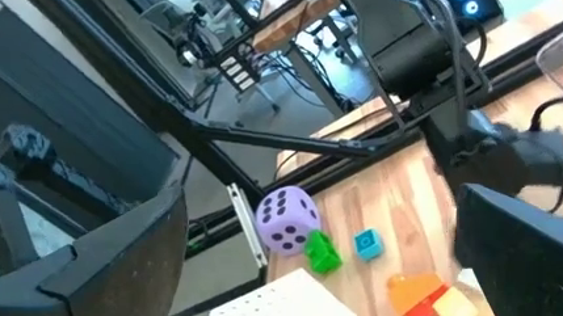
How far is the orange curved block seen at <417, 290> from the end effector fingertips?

I'd put it at 42.2 centimeters.

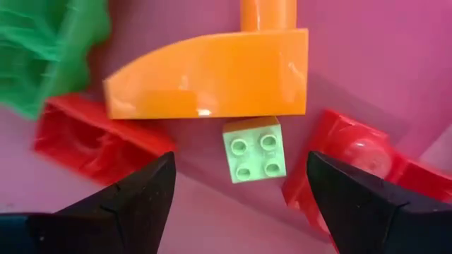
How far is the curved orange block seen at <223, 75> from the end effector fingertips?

I'd put it at 4.4 centimeters.

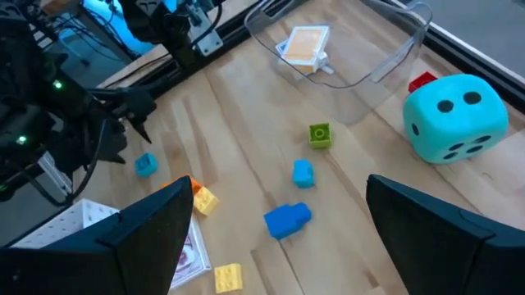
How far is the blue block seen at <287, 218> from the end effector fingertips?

I'd put it at 25.5 centimeters.

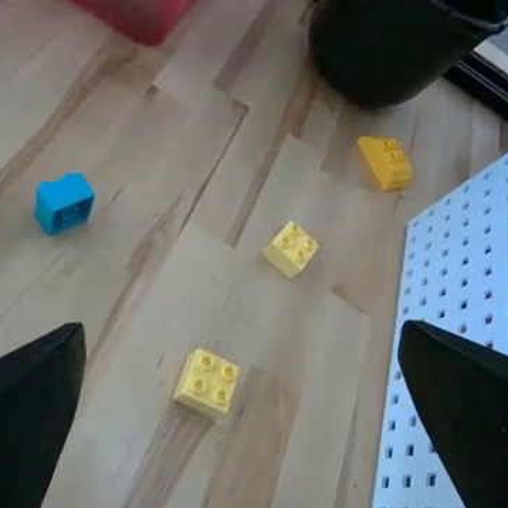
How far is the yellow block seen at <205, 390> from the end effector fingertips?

I'd put it at 18.1 centimeters.

